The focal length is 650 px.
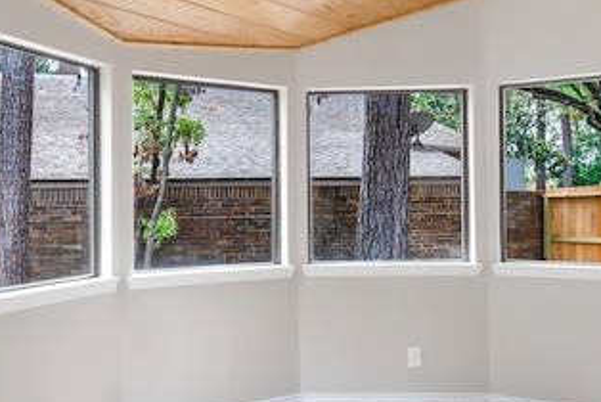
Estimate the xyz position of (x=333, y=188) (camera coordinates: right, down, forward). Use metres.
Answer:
(0.19, -0.07, 3.90)

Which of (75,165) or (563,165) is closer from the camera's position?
(75,165)

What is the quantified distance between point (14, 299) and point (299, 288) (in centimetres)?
176

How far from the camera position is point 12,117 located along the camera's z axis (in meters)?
2.64

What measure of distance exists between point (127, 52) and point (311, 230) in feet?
4.81

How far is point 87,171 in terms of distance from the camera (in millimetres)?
3100

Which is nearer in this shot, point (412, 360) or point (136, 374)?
point (136, 374)

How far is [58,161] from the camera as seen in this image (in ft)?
9.53

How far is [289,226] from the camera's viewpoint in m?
3.81

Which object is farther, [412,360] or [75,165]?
[412,360]

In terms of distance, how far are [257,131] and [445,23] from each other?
1237 millimetres

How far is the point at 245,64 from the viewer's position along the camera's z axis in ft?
12.0

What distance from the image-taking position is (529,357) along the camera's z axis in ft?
12.6

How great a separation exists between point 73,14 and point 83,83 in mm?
348

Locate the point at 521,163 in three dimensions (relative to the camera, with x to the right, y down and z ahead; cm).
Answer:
(124, -22, 390)

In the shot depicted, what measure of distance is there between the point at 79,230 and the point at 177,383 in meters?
0.97

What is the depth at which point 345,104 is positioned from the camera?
391cm

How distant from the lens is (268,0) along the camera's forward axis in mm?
3067

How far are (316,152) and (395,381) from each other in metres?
1.41

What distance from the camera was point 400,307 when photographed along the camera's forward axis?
3869mm

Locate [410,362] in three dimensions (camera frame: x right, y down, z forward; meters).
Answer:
(0.62, 0.93, 3.88)
